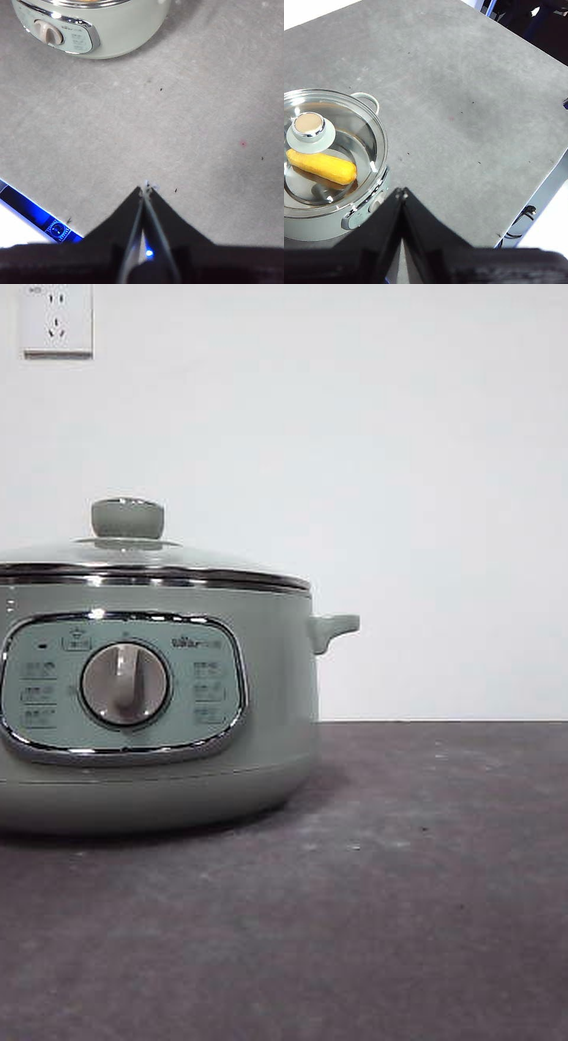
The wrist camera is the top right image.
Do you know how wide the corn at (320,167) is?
Close to 4.2 centimetres.
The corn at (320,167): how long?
13.1 centimetres end to end.
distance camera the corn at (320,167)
It's 48.3 centimetres away.
